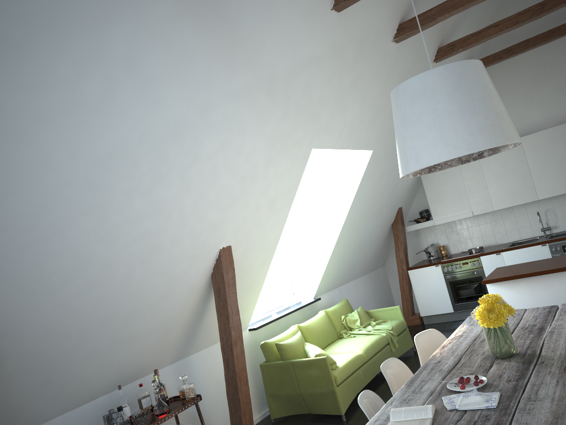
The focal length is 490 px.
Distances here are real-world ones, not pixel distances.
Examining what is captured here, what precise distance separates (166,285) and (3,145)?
184 centimetres

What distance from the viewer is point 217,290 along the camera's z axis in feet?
14.3

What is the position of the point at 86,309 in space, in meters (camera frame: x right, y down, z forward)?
(-1.34, 0.66, 3.35)

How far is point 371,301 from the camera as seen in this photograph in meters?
7.94

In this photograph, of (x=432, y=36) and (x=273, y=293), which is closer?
(x=432, y=36)

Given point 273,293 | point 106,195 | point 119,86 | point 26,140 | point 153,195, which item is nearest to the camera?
point 26,140

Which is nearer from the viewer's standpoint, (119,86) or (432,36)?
(119,86)

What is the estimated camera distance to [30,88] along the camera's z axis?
2.37 metres

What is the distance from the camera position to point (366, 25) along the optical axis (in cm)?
454

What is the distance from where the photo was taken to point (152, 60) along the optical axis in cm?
285

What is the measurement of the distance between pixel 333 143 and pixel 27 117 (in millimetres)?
3192

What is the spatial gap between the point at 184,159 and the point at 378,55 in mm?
2575

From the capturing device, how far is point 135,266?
11.6 feet

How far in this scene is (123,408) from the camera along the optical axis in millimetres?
3725

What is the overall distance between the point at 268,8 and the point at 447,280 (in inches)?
207

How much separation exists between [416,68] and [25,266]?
15.7 ft

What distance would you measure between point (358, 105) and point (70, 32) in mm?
3296

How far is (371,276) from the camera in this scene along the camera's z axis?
8.17 m

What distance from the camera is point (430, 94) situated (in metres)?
2.65

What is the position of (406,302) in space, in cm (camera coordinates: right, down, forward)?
(198, 144, 785)

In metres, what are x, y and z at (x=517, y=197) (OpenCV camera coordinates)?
(3.32, -0.21, 6.94)

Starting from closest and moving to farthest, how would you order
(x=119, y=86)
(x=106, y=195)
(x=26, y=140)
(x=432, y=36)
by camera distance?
(x=26, y=140), (x=119, y=86), (x=106, y=195), (x=432, y=36)

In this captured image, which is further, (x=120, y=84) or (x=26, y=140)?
(x=120, y=84)
